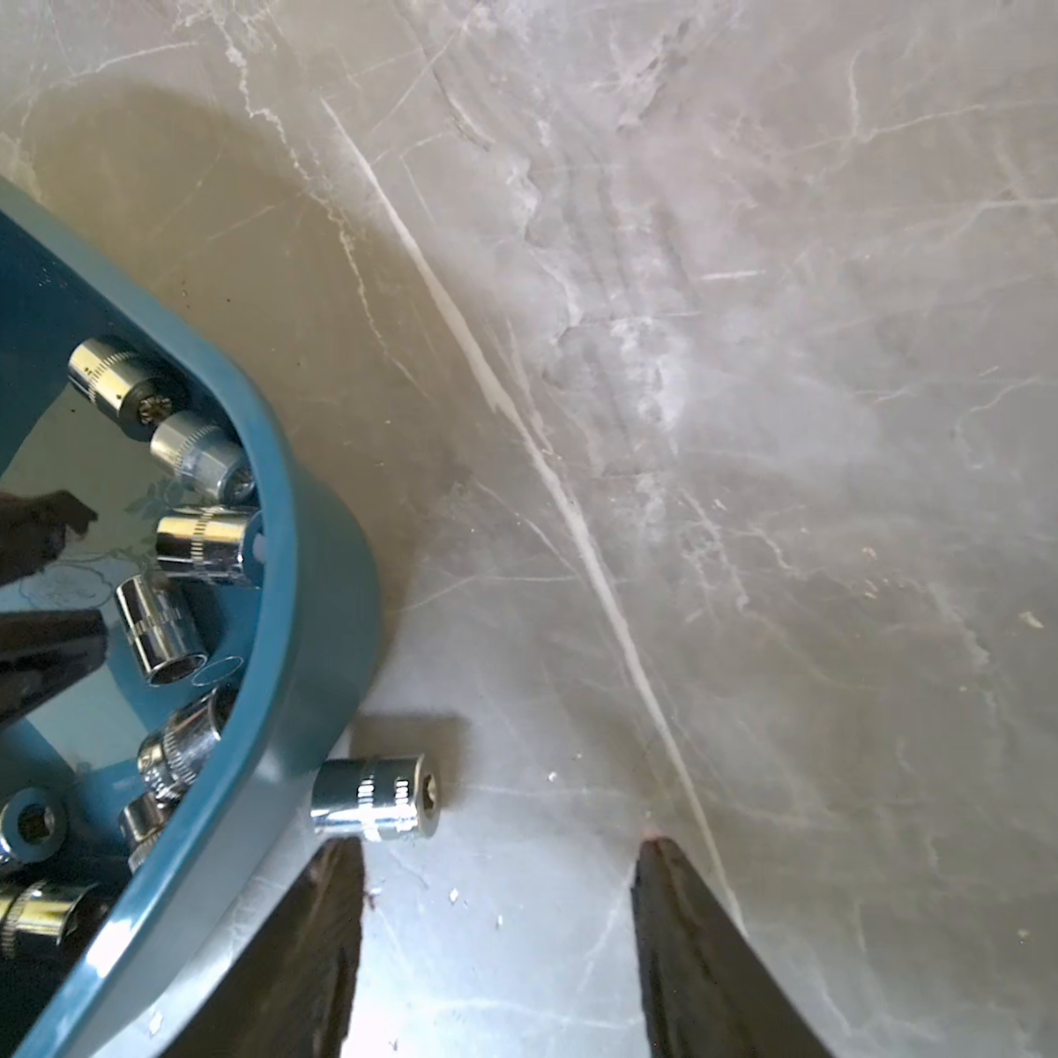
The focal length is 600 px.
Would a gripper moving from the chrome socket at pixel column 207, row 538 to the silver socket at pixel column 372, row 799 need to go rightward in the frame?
yes
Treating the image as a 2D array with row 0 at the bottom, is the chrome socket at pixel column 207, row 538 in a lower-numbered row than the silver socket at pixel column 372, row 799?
no
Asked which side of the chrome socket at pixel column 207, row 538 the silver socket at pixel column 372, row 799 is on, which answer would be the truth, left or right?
right
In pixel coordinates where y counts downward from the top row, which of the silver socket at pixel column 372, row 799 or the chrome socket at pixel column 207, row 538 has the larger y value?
the silver socket
